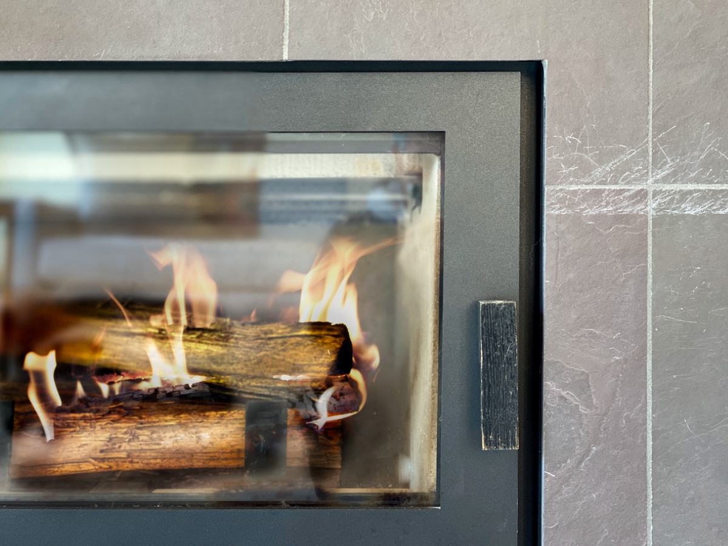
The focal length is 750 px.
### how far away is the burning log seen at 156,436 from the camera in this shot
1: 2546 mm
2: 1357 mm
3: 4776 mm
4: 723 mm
4

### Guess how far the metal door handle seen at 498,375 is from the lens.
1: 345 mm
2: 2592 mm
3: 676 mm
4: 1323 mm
3

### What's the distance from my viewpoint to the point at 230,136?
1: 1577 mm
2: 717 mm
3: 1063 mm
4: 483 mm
2

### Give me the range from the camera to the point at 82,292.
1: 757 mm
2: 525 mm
1

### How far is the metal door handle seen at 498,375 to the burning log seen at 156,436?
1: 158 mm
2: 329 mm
2

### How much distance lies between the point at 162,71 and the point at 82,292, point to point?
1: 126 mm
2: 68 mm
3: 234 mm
3

